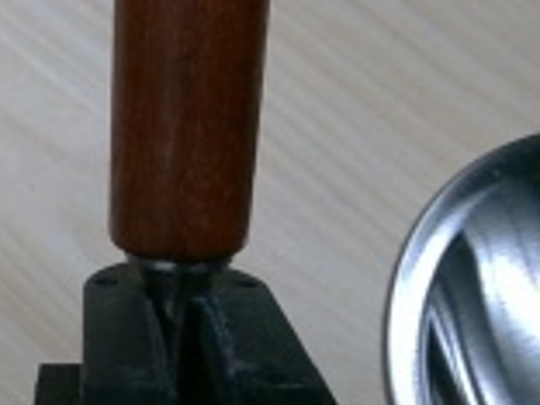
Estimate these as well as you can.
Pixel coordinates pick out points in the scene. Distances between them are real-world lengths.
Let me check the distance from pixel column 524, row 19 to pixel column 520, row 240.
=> 76 mm
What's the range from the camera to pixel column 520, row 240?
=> 235 mm
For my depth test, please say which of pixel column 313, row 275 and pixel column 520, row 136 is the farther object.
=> pixel column 520, row 136
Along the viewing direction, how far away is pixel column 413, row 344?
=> 215 mm
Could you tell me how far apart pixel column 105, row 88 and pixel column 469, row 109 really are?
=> 110 mm
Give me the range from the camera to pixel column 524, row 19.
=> 267 mm
